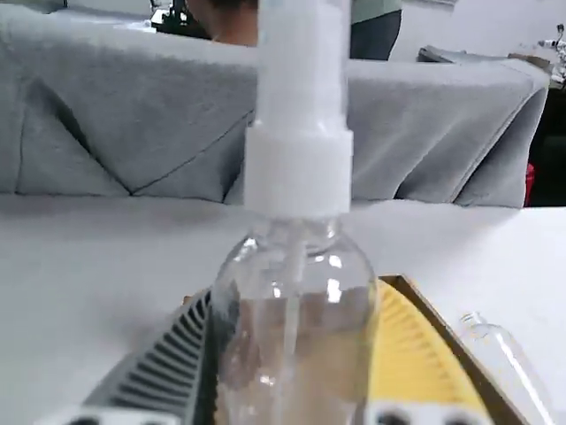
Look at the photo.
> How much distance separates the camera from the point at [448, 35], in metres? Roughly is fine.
2.16 metres
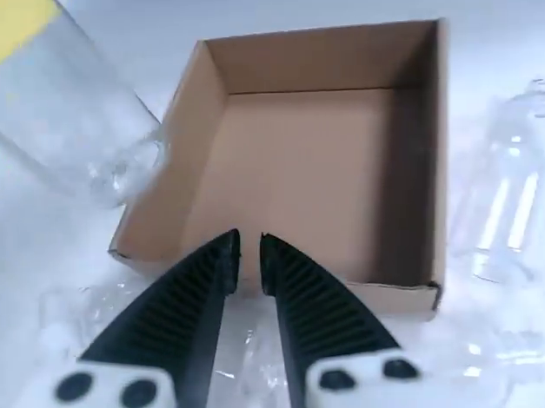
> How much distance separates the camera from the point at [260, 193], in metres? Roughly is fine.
0.26 metres
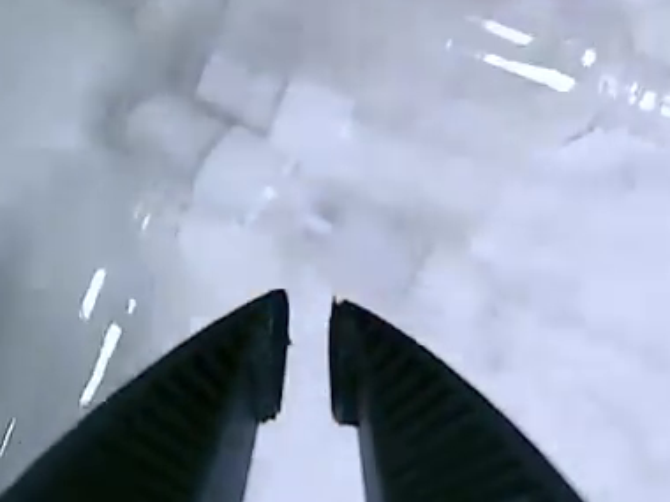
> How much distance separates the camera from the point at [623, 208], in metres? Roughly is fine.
0.22 metres
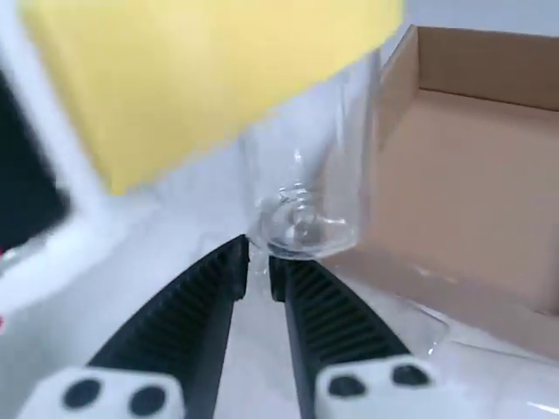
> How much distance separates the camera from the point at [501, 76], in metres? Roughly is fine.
0.28 metres
